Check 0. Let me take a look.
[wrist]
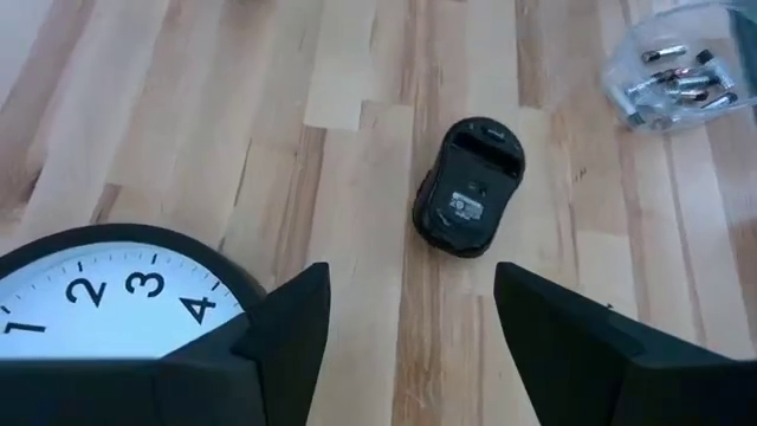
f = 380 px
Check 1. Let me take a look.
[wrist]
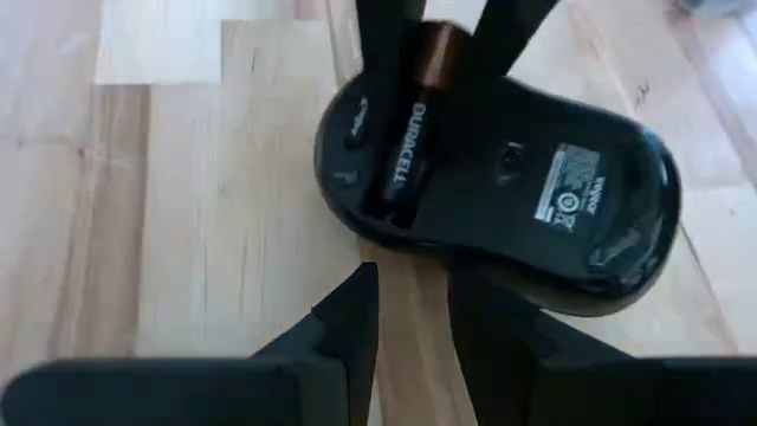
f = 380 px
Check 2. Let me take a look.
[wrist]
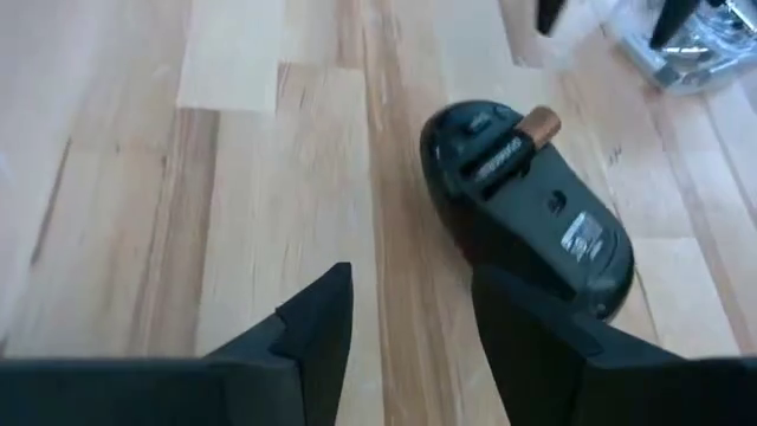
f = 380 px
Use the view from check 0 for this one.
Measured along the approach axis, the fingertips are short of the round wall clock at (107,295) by 104 mm.
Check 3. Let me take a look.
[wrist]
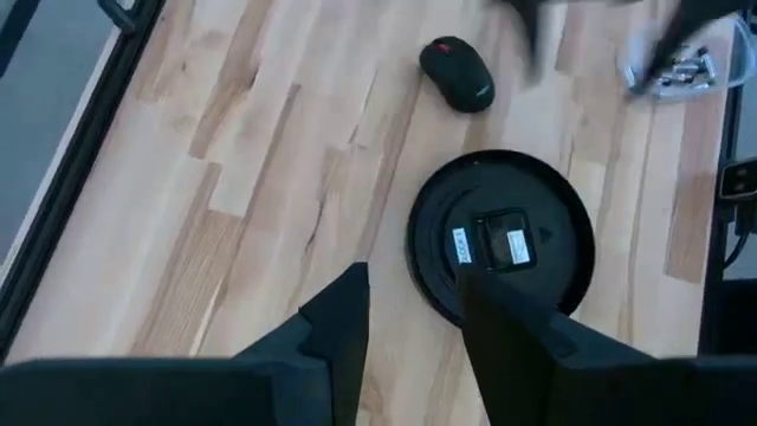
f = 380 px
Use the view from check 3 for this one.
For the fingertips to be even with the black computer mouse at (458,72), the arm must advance 385 mm.
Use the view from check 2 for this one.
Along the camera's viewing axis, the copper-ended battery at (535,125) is 154 mm out.
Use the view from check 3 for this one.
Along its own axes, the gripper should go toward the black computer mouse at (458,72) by 79 mm to the right and 62 mm up.
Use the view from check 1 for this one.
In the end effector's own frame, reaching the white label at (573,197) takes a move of 44 mm to the right, 24 mm up and 8 mm forward.
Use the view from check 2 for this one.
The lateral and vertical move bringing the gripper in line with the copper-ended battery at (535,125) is 52 mm to the right and 38 mm up.
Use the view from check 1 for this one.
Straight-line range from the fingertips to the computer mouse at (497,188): 36 mm.
